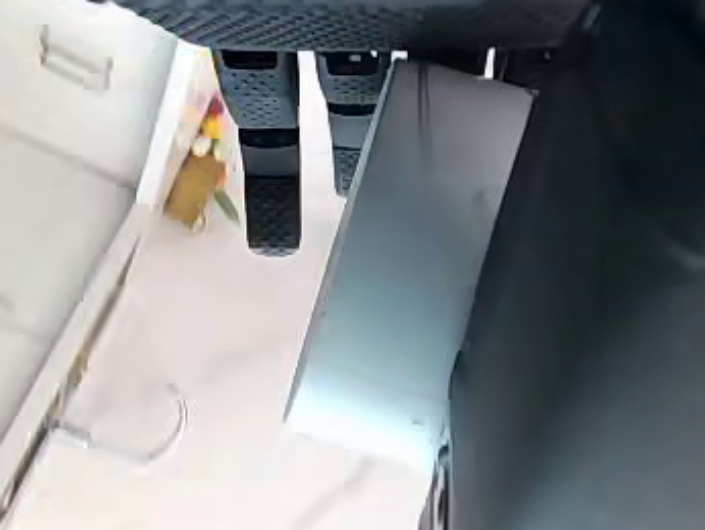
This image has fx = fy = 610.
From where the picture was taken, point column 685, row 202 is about 0.046m away.
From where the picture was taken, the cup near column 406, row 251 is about 0.086m away.
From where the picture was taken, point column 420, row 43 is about 0.088m away.
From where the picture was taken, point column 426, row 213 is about 0.086m away.
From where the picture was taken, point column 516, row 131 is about 0.089m away.
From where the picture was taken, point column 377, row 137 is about 0.091m away.
